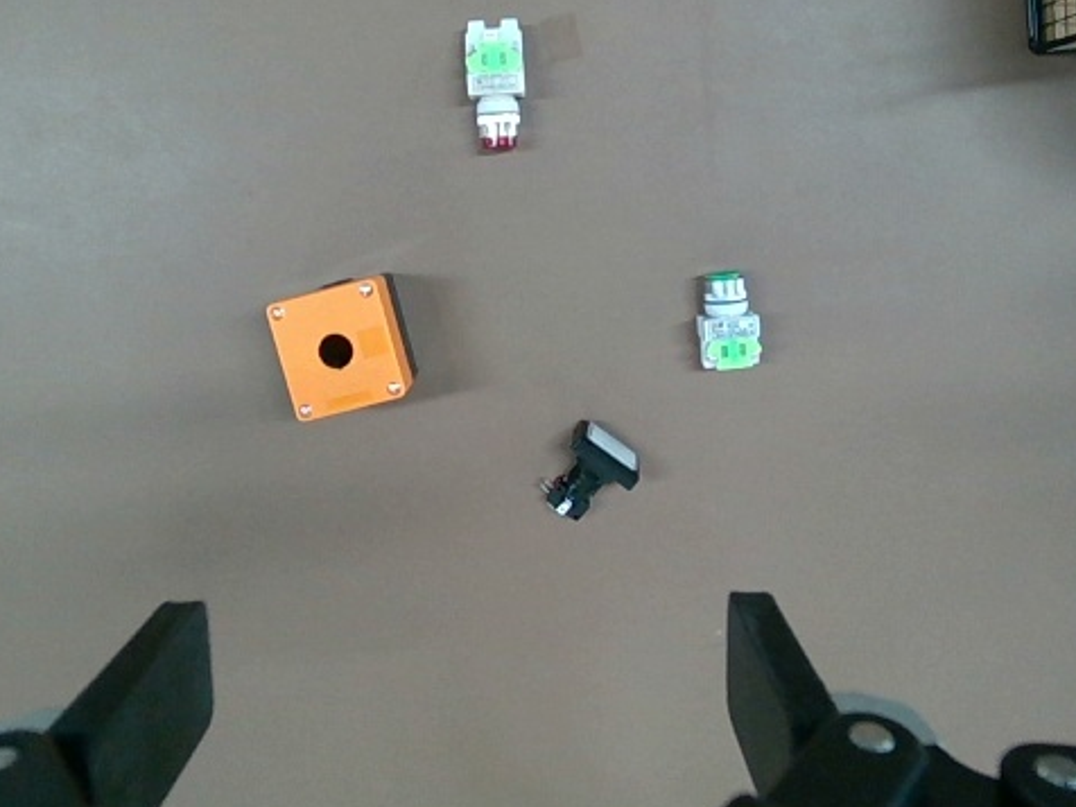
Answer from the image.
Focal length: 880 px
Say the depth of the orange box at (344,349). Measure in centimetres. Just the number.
54.7

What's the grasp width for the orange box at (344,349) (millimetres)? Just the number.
79

